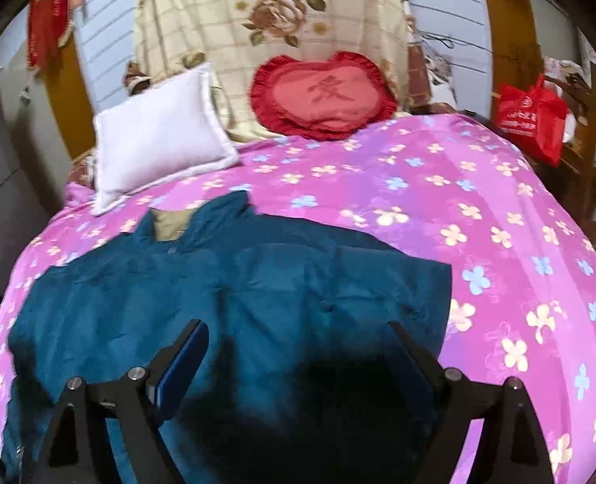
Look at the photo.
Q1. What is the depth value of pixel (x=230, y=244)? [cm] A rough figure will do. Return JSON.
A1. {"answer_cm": 24}

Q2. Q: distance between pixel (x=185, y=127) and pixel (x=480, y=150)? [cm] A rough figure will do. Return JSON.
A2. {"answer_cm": 71}

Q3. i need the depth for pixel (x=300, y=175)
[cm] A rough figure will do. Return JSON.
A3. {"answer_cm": 42}

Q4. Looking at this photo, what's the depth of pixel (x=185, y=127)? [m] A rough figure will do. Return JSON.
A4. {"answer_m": 0.53}

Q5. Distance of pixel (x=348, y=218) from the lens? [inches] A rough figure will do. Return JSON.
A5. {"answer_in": 12}

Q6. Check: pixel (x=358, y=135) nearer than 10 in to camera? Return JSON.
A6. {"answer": false}

